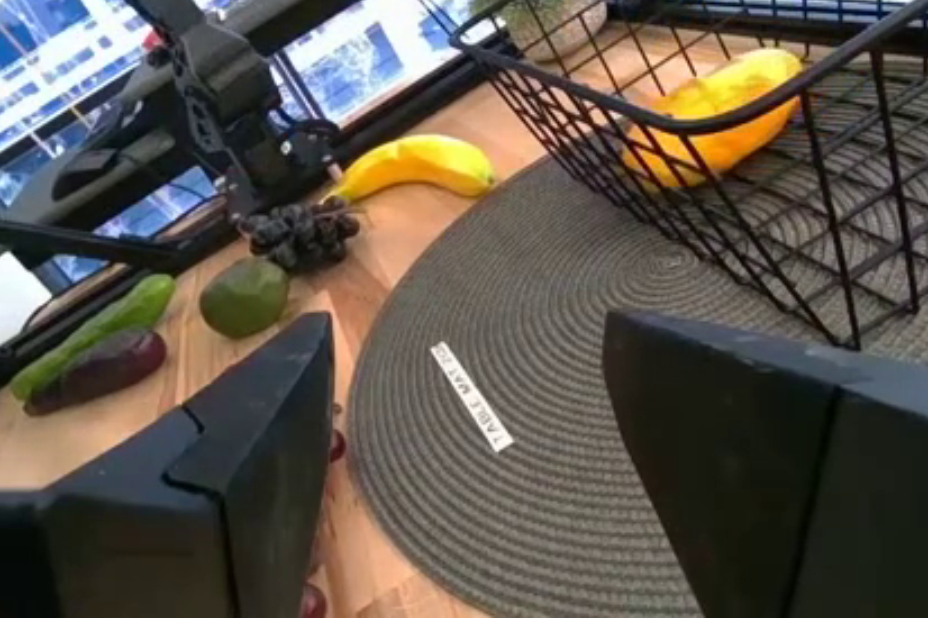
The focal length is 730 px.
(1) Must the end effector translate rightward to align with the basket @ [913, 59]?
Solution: Yes.
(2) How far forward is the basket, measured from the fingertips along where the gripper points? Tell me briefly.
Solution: Approx. 32 cm.
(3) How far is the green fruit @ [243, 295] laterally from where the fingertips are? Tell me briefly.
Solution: 13 cm left, approximately.
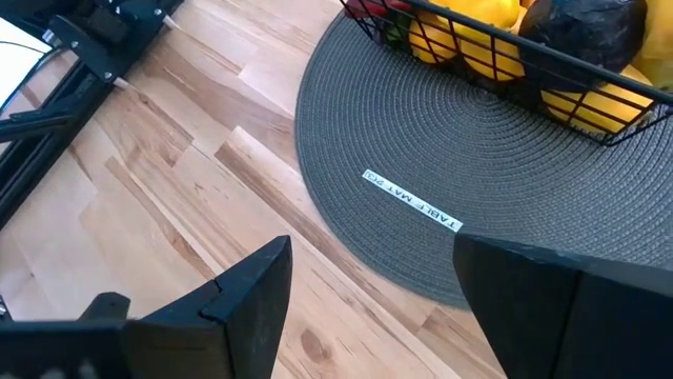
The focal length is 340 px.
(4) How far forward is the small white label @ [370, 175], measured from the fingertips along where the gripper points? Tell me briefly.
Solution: Approx. 21 cm.
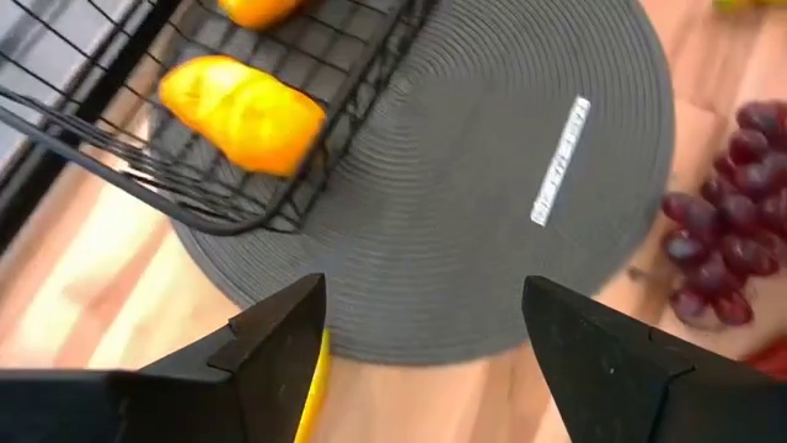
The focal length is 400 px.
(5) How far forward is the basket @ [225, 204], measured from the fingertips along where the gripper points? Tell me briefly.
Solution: Approx. 16 cm.
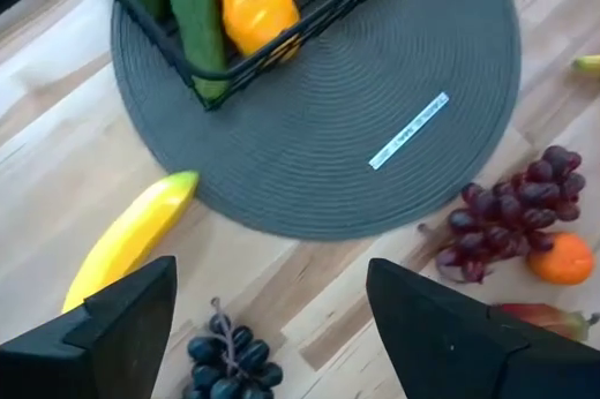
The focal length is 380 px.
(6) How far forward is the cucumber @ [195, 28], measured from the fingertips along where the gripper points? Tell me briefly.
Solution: Approx. 22 cm.
